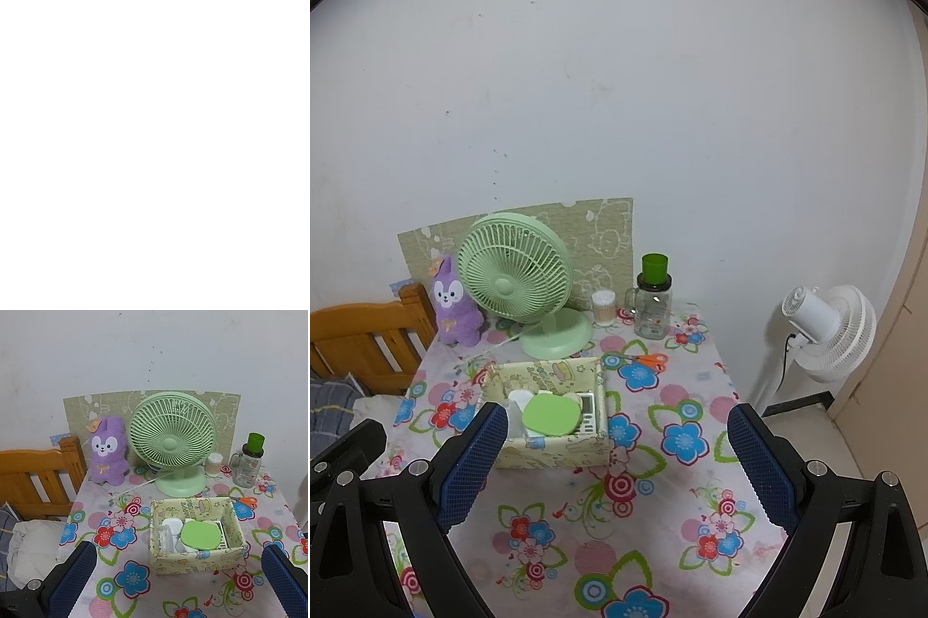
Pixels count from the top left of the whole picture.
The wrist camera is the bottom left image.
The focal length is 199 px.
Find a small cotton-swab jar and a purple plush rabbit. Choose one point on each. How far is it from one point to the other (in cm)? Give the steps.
Small cotton-swab jar: at (213, 465), depth: about 67.5 cm
Purple plush rabbit: at (107, 451), depth: about 59.3 cm
Difference in the image plane: about 34.9 cm
Depth difference = 67.5 - 59.3 = 8.2 cm
Straight-line distance = sqrt(difference in the image plane^2 + depth difference^2) = sqrt(34.9^2 + 8.2^2) = 35.9 cm
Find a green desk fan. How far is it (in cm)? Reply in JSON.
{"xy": [174, 441], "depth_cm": 44.6}
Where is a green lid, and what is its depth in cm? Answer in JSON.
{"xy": [199, 534], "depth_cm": 44.1}
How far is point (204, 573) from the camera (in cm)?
43.0
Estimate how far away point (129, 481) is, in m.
0.67
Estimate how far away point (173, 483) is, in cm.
64.4
